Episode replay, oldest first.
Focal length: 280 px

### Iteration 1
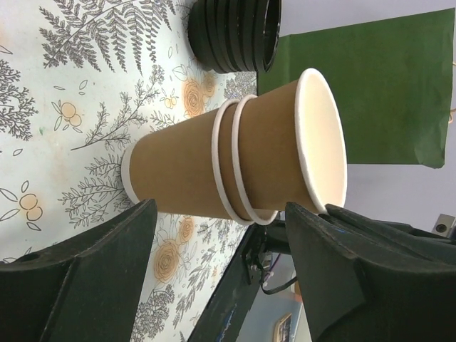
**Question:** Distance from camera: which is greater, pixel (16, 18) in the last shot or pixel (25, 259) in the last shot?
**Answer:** pixel (16, 18) in the last shot

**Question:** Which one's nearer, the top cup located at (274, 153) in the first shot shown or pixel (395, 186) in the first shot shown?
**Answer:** the top cup located at (274, 153) in the first shot shown


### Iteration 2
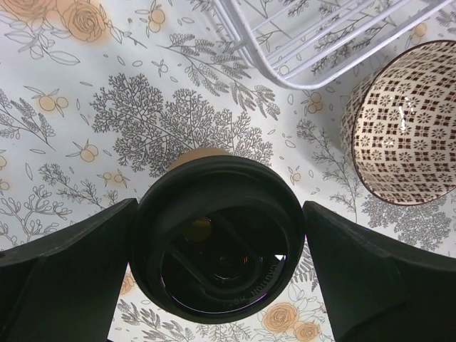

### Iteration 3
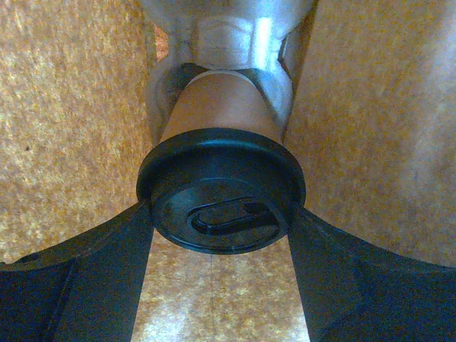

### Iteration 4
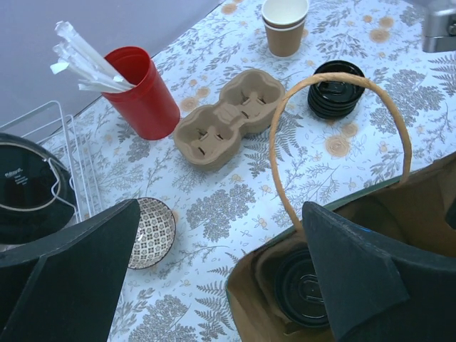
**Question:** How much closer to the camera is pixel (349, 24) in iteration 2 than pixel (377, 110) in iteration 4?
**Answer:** 0.295 meters

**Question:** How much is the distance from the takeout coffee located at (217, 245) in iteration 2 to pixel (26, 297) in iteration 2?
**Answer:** 0.086 meters

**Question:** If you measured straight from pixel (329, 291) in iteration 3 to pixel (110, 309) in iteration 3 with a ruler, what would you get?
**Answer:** 0.024 meters

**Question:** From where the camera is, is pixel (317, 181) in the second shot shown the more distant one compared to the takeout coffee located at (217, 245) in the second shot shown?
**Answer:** yes

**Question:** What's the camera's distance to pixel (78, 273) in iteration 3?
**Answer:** 0.032 meters

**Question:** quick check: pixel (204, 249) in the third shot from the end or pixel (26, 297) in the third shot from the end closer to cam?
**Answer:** pixel (26, 297) in the third shot from the end

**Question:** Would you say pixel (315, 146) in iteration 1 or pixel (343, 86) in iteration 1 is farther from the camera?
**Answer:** pixel (343, 86) in iteration 1

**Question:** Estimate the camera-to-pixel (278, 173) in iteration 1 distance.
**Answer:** 0.142 meters

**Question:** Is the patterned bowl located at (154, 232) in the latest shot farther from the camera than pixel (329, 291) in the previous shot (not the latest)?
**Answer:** yes

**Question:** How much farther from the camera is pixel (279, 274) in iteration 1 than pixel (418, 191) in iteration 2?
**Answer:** 0.440 meters

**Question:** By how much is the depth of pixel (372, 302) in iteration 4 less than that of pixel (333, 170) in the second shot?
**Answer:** 0.181 meters

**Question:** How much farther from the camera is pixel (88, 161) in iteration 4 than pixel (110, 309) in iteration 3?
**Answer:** 0.568 meters

